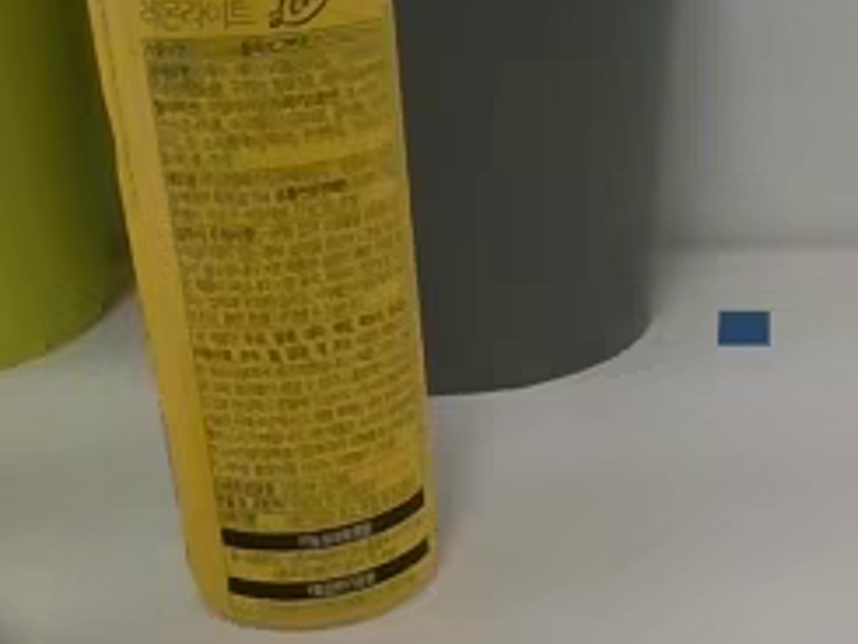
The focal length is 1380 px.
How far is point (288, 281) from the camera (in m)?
0.289
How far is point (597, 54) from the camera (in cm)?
42.9
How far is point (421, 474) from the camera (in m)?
0.336
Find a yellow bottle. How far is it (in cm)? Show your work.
Pixel: (243, 12)
Endpoints: (118, 152), (399, 112)
Size in pixels = sqrt((399 - 118)**2 + (152 - 112)**2) = 284 px
Actual size ~ 5.9 cm
Depth = focal length * actual size / size in pixels = 1380 * 5.9 / 284 = 28.7 cm
